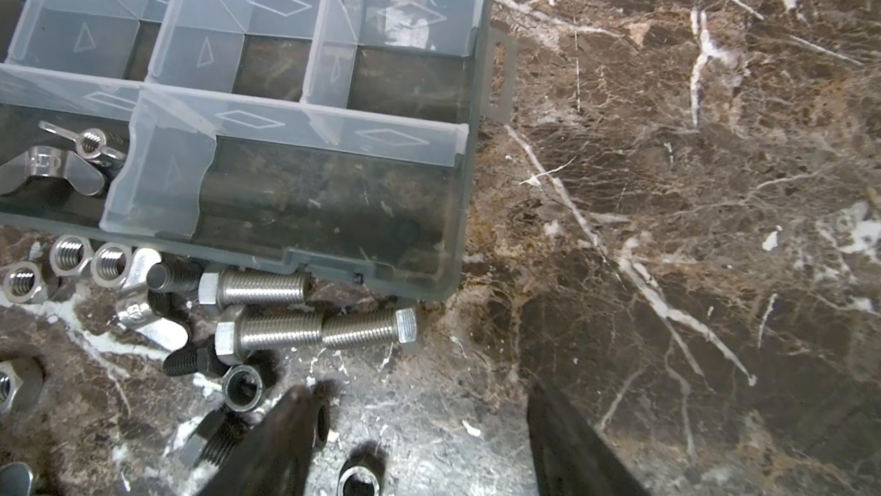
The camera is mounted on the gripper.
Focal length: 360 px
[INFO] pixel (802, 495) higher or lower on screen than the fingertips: Lower.
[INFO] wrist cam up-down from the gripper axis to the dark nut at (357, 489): Down: 10.6 centimeters.
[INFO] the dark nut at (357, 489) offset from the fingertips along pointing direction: 3.3 centimeters.
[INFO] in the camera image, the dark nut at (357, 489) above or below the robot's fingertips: Below.
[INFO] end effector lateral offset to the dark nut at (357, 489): Left: 3.0 centimeters.
